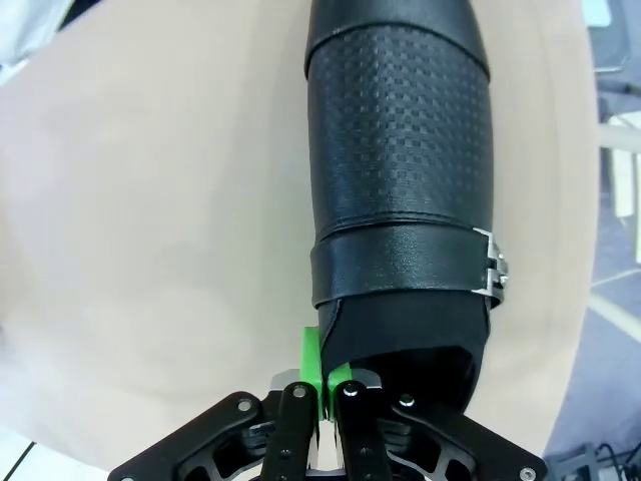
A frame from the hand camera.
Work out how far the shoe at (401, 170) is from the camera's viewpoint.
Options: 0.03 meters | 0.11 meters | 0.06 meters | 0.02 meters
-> 0.11 meters
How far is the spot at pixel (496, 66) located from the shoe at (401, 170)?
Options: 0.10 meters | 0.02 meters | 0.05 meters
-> 0.10 meters
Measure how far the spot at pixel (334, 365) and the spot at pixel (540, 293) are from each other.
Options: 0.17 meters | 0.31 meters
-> 0.17 meters
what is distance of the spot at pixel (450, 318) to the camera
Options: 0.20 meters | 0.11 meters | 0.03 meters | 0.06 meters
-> 0.11 meters
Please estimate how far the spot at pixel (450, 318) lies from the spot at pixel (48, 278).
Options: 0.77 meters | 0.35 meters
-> 0.35 meters
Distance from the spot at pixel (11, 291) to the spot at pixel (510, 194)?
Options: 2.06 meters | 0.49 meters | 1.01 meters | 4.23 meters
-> 0.49 meters
